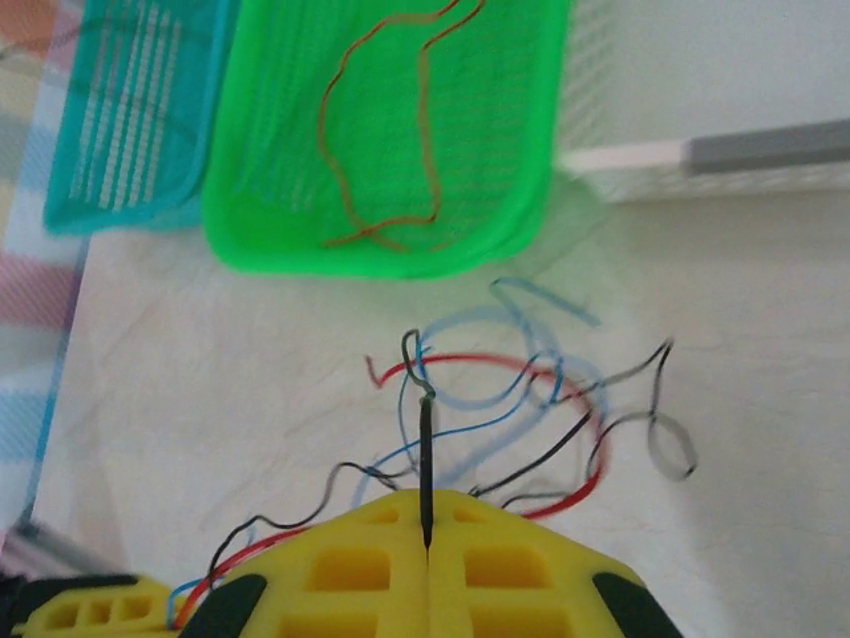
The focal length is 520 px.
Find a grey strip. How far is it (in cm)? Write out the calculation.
Position in the image: (806, 145)
Opposite edges: (766, 130), (769, 167)
Span in pixels = sqrt((769 - 766)^2 + (167 - 130)^2) = 37 px
Real span ≈ 1.4 cm
Distance from the camera = focal length * real span / span in pixels = 520 * 1.4 / 37 = 19.7 cm
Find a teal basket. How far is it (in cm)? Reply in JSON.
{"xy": [149, 63], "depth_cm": 59.2}
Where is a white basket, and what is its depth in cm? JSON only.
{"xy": [674, 83], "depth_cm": 30.6}
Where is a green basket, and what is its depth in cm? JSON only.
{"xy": [272, 196], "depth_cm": 41.2}
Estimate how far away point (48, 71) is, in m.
0.697
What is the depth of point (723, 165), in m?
0.216
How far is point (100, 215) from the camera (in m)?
0.458
